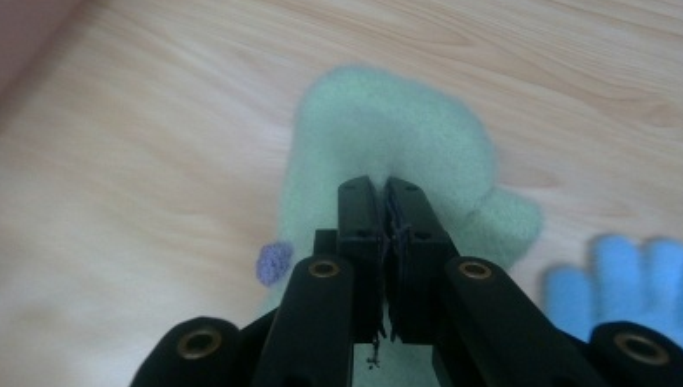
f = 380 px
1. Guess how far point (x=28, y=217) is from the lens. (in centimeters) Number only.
19
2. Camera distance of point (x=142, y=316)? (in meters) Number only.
0.18
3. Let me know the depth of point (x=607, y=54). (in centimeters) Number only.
21
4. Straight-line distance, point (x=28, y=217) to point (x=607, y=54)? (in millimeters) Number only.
323
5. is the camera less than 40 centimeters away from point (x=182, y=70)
yes
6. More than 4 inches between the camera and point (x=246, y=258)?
yes
